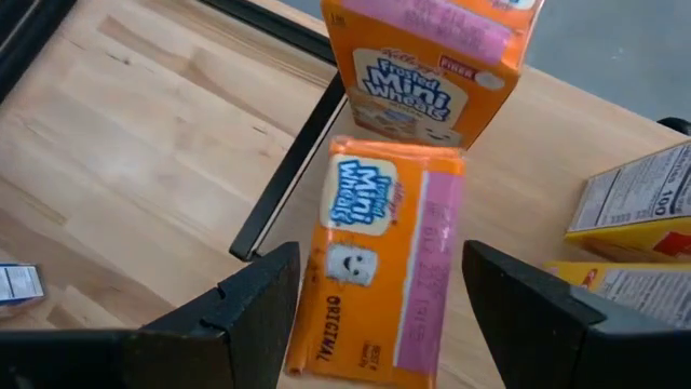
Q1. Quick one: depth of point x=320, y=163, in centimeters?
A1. around 23.3 centimeters

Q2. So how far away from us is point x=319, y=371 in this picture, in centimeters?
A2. around 9.1 centimeters

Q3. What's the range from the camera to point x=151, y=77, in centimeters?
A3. around 42.8 centimeters

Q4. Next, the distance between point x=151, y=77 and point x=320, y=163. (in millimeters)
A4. around 323 millimeters

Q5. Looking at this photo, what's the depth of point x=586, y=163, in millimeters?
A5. around 215 millimeters

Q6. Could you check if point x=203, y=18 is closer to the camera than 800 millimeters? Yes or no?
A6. yes

